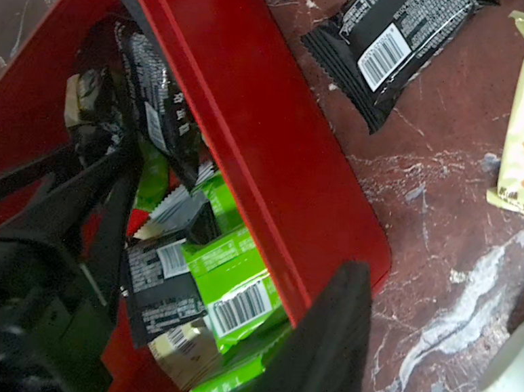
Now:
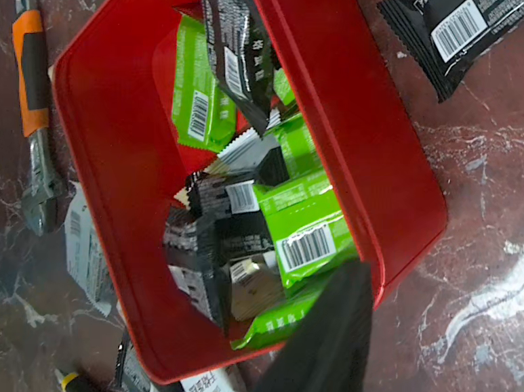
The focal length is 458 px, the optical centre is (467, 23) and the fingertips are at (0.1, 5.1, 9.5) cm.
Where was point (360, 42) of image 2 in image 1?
[286, 79]
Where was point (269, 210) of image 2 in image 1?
[199, 272]
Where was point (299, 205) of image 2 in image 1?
[230, 263]
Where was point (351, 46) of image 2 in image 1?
[275, 85]
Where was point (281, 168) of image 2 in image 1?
[213, 224]
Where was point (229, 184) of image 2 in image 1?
[160, 246]
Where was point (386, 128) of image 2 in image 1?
[319, 166]
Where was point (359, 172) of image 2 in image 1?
[287, 217]
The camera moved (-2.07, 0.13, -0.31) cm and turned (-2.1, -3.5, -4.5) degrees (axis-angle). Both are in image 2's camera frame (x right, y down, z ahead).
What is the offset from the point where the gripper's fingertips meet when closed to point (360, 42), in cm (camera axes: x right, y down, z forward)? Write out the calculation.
Same point in image 1: (286, 79)
Lens distortion: small
Corrected for the turn = (286, 79) rotated by (2.1, 3.5, 4.5) degrees = (315, 48)
Parallax in x = 315 - 360 = -45 px
Pixels from centre = 315 - 467 = -152 px
Depth = (focal length * move right - pixels from centre * move ahead) / parallax = (458 * (-2.07) - (-152) * (-0.31)) / (-45) = (-948.06 - 47.12) / (-45) = -995.18 / (-45) = 22.1 cm
Right of the camera = (x - centre x) * depth / focal length = (360 - 467) * 22.1 / 458 = -5.2 cm
Down from the camera = (y - centre y) * depth / focal length = (42 - 23) * 22.1 / 458 = 0.9 cm
From the fingertips = (right, down, depth) - fingertips = (-5.2, 0.9, 22.1) - (0.1, 5.1, 9.5) = (-5.3, -4.2, 12.6) cm
Would closing now pinch that exact spot? no
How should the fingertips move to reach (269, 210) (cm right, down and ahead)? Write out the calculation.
Same point in image 1: (199, 272)
Lens distortion: small
Corrected for the turn = (199, 272) rotated by (2.1, 3.5, 4.5) degrees = (223, 223)
Parallax in x = 223 - 269 = -46 px
Pixels from centre = 223 - 467 = -244 px
Depth = (focal length * move right - pixels from centre * move ahead) / parallax = (458 * (-2.07) - (-244) * (-0.31)) / (-46) = (-948.06 - 75.64) / (-46) = -1023.7 / (-46) = 22.3 cm
Right of the camera ~ -9.6 cm
Down from the camera ~ 8.5 cm
From the fingertips = (right, down, depth) - fingertips = (-9.6, 8.5, 22.3) - (0.1, 5.1, 9.5) = (-9.7, 3.4, 12.8) cm
Would closing now pinch that exact spot? no
